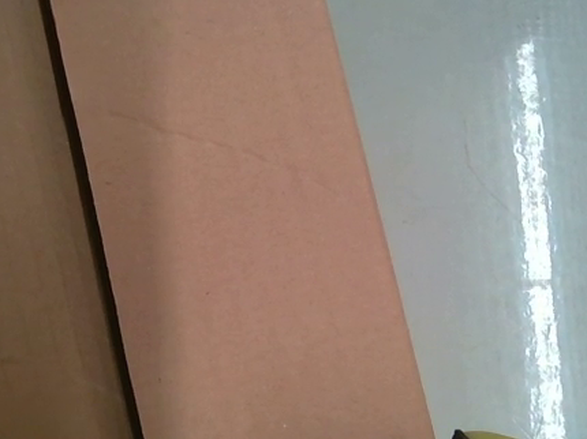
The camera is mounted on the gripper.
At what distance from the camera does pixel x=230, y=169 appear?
It's about 79 millimeters away.
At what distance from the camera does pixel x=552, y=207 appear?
It's about 184 millimeters away.
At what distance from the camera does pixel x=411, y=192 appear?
It's about 184 millimeters away.
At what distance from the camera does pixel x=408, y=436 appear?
It's about 74 millimeters away.
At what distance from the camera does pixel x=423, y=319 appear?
It's about 178 millimeters away.
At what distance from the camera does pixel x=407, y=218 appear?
It's about 183 millimeters away.
